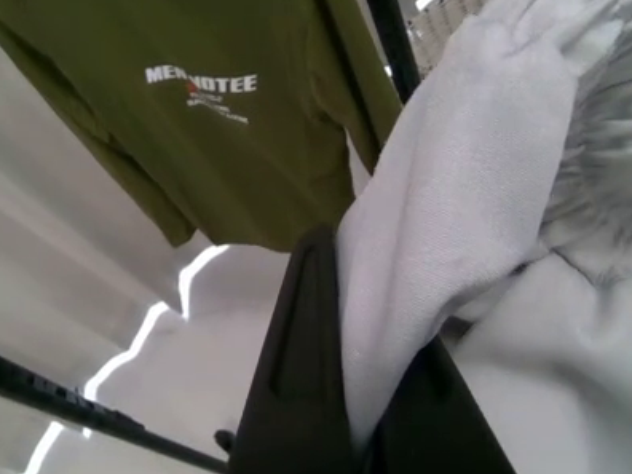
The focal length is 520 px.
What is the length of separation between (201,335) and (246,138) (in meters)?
0.892

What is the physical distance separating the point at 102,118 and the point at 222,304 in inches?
32.75

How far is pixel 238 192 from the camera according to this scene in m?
0.791

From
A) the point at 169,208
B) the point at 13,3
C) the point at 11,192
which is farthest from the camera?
the point at 11,192

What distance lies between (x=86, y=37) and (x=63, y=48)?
0.043 metres

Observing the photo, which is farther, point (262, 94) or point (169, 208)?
point (169, 208)

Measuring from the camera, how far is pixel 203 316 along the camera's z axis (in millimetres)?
1465

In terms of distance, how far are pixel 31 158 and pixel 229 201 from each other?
57.5 centimetres

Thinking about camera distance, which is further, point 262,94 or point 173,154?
point 173,154

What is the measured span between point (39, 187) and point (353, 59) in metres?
0.902

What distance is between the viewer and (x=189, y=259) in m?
1.539

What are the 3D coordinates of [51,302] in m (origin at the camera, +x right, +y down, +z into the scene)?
(-0.674, 0.167, 1.282)

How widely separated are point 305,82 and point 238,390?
92.7cm

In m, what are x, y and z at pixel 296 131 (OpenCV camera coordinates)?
(-0.025, -0.129, 0.640)

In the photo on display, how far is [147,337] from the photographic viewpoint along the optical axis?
1.499 metres

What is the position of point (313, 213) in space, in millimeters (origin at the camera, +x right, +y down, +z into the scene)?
(-5, -34, 764)

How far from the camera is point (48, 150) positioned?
112.8cm

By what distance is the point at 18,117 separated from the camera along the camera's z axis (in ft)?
3.471

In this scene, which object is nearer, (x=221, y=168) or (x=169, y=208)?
(x=221, y=168)

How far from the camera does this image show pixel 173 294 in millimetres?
1501

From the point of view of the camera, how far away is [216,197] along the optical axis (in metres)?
0.819

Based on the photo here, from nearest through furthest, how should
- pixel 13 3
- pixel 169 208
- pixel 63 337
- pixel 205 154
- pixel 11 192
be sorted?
pixel 13 3 → pixel 205 154 → pixel 169 208 → pixel 11 192 → pixel 63 337

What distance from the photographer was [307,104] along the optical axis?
599mm
